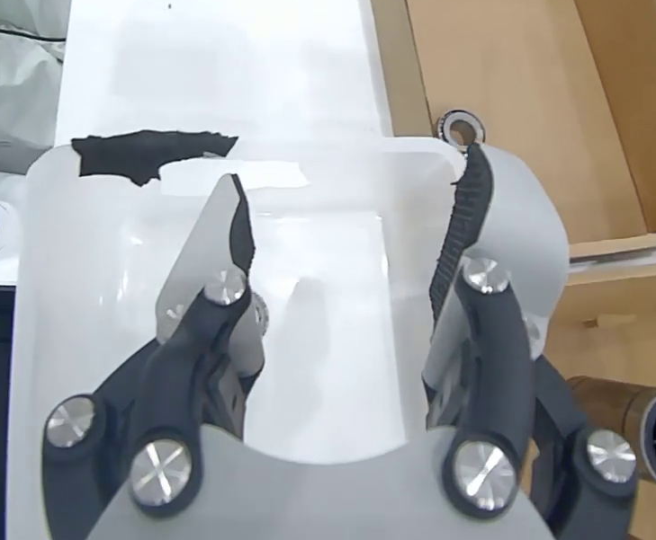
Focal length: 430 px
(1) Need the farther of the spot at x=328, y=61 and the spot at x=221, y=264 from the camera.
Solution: spot at x=328, y=61
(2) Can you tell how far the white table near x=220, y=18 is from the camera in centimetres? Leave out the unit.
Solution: 29
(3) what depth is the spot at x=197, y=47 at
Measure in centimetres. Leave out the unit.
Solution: 29
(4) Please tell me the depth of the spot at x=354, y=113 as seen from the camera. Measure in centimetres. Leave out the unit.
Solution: 30
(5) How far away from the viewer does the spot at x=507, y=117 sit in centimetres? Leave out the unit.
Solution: 32
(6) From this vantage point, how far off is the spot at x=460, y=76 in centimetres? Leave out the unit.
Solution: 31
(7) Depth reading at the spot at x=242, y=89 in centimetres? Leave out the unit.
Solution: 29
